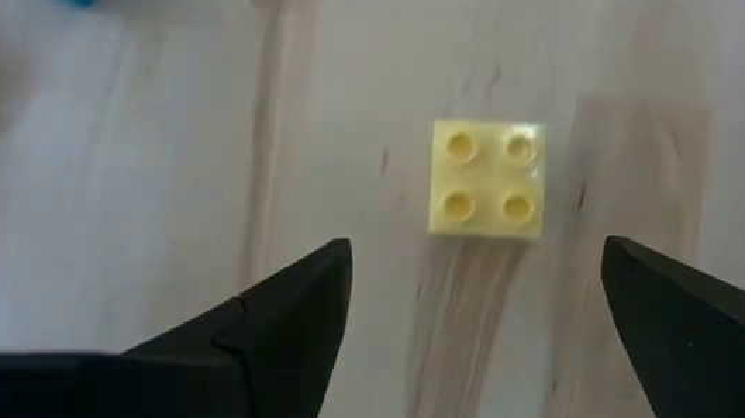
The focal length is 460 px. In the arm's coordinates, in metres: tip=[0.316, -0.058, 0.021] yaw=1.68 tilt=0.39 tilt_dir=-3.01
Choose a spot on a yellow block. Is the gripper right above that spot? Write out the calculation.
Yellow block: pixel (486, 179)
Spot straight below the gripper: (472, 240)
Error right in the picture: about 0.002 m
Error up in the picture: about 0.019 m
Picture right, in the arm's axes = (cos(yaw), sin(yaw)) = (cos(1.68), sin(1.68)) = (-0.109, 0.994)
Picture up, in the arm's axes = (-sin(yaw), cos(yaw)) = (-0.994, -0.109)
Move = error right * picture right + error up * picture up = 0.002 * (-0.109, 0.994) + 0.019 * (-0.994, -0.109) = (-0.019, 0.000) m
Goal = tip + move = (0.316, -0.058) + (-0.019, 0.000) = (0.297, -0.058) m
Length of the move = sqrt((-0.019)^2 + 0.000^2) = 0.019 m
Lined up (within 0.02 m)? 0.019 < 0.02, so yes
